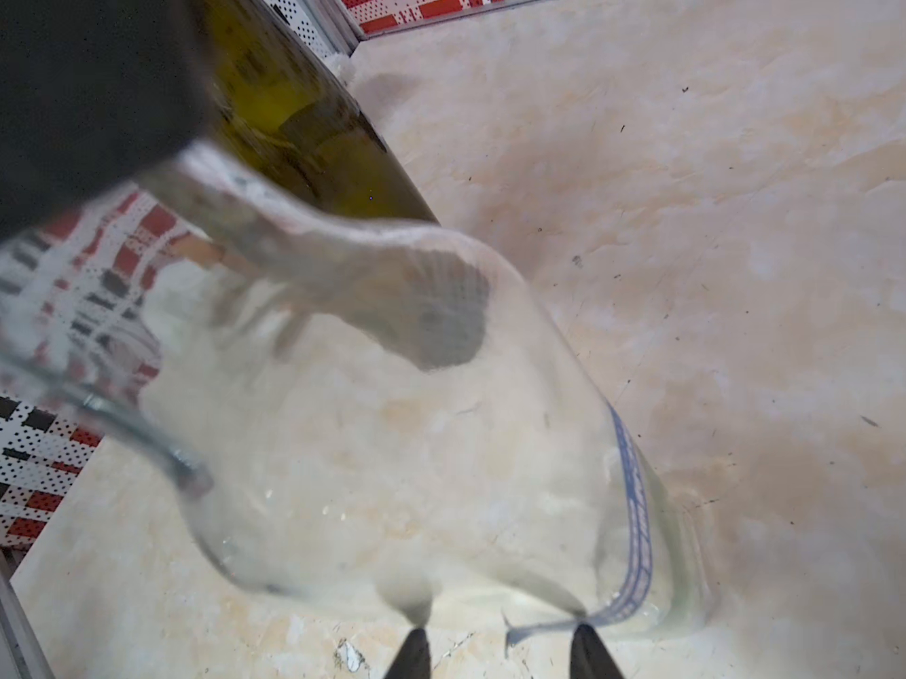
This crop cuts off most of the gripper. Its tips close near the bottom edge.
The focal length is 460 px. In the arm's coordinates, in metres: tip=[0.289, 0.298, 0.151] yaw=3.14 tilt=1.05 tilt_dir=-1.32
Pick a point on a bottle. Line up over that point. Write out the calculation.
Bottle: pixel (293, 125)
Going straight down, the gripper lands at: (620, 674)
Offset right in the image ≈ -0.081 m
Offset up in the image ≈ 0.188 m
Image right, in the arm's axes = (cos(yaw), sin(yaw)) = (cos(3.14), sin(3.14)) = (-1.000, 0.002)
Image up, in the arm's axes = (-sin(yaw), cos(yaw)) = (-0.002, -1.000)
Move = offset right × image right + offset up × image up = -0.081 × (-1.000, 0.002) + 0.188 × (-0.002, -1.000) = (0.081, -0.188) m
Goal = tip + move = (0.289, 0.298) + (0.081, -0.188) = (0.370, 0.110) m
Length of the move = √(0.081² + (-0.188)²) = 0.205 m
Lined up before the move (within 0.02 m)? 0.205 ≥ 0.02, so no
